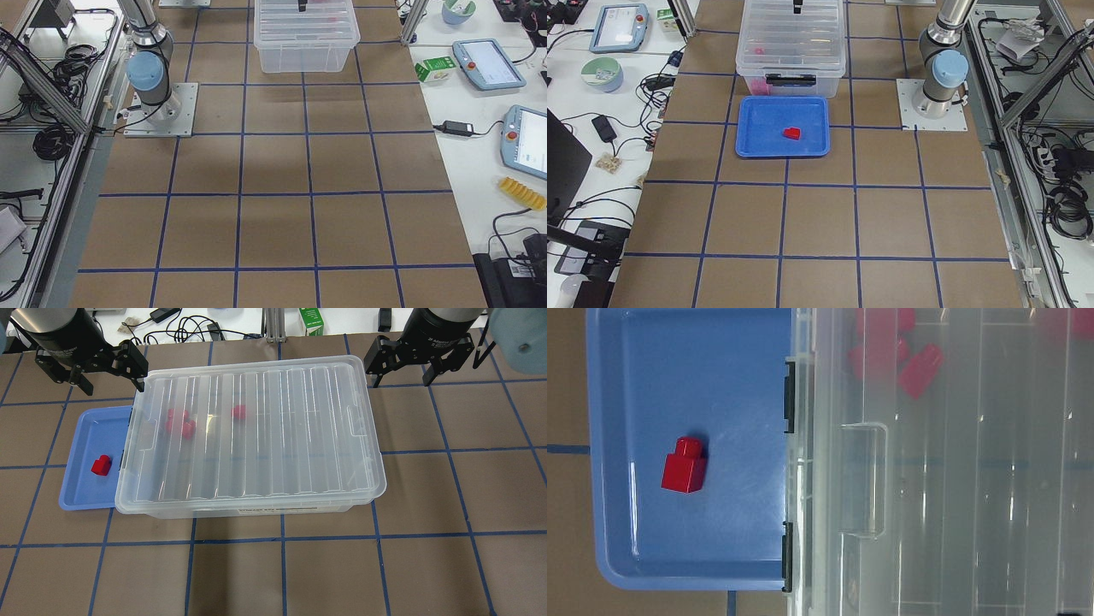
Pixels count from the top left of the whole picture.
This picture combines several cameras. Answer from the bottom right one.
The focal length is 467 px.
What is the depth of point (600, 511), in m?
0.499
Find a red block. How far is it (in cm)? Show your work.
Pixel: (684, 466)
Opposite edges: (681, 492), (691, 437)
Size in the image = √((691 - 681)² + (492 - 437)²) = 56 px
Real size ≈ 6.0 cm
Depth = focal length × real size / size in the image = 467 × 6.0 / 56 = 50.0 cm
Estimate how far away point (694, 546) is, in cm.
52.5
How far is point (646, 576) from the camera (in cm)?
50.5
